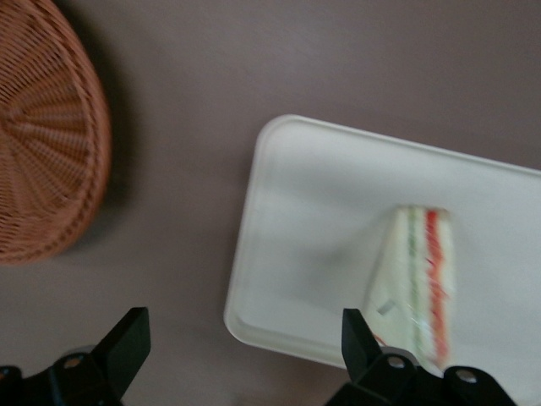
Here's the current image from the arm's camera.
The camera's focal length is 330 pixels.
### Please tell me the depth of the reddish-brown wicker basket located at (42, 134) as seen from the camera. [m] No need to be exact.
0.33 meters

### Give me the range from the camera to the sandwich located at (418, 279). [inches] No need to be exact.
12 inches

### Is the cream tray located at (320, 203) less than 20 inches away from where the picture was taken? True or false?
true

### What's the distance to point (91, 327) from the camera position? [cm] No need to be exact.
42 centimeters

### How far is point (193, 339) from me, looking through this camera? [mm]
404 millimeters

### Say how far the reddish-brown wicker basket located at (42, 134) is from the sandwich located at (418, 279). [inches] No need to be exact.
16 inches

